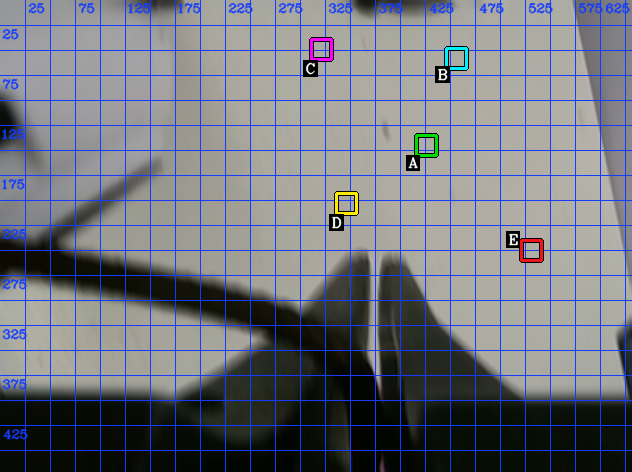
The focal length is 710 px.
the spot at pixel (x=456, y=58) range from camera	47.4 centimetres.
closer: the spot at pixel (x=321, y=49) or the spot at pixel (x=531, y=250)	The spot at pixel (x=321, y=49).
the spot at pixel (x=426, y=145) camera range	46.7 centimetres.
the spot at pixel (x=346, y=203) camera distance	43.7 centimetres.
